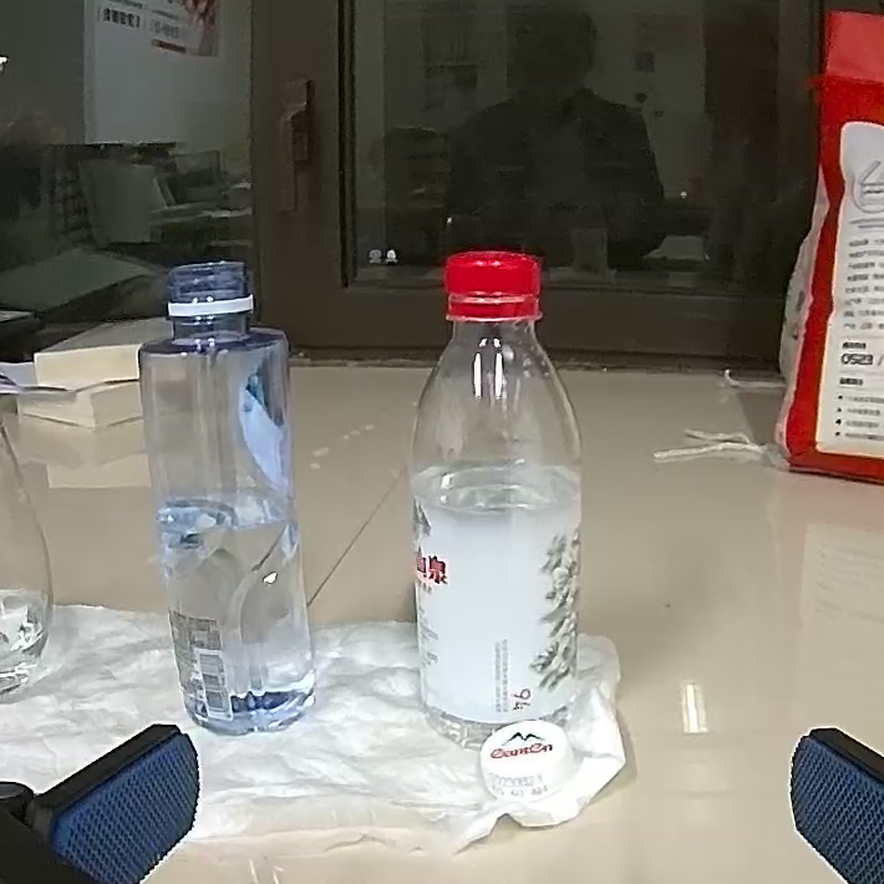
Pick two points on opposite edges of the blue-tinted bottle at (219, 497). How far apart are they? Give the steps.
True size ≈ 5.0 cm
Opposite edges: (155, 503), (291, 492)
Size in the image = √((291 − 155)² + (503 − 492)²) = 136 px
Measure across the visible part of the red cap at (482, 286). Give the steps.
True size ≈ 3.1 cm
Opposite edges: (446, 286), (539, 286)
Size in the image = 539 − 446 = 93 px
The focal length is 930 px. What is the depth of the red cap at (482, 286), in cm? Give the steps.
Distance = focal length × true size / size in the image = 930 × 3.1 / 93 = 31.0 cm
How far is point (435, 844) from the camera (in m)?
0.283
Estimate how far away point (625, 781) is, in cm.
31.7
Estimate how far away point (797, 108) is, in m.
0.904
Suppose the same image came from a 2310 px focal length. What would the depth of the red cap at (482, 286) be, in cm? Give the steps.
Distance = focal length × true size / size in the image = 2310 × 3.1 / 93 = 77.0 cm
